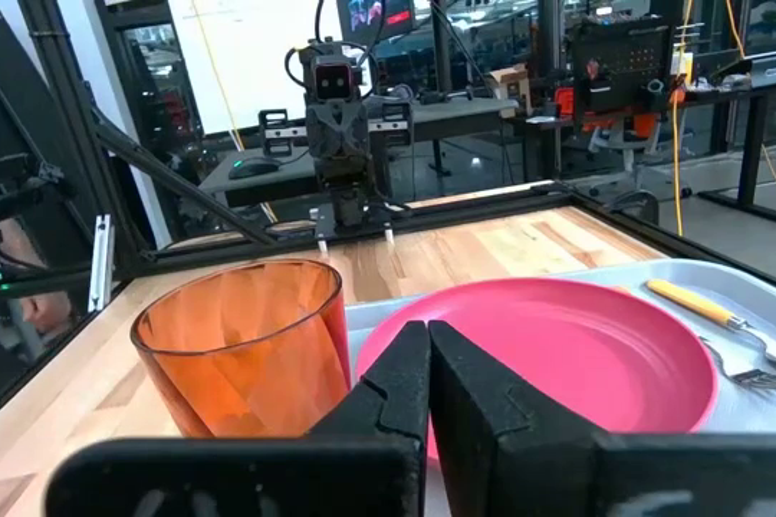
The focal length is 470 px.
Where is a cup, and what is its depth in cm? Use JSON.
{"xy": [250, 352], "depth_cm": 16.8}
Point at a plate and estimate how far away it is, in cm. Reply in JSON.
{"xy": [565, 352], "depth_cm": 39.0}
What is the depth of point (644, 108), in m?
2.29
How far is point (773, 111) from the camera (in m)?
3.45
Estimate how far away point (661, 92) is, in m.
2.16
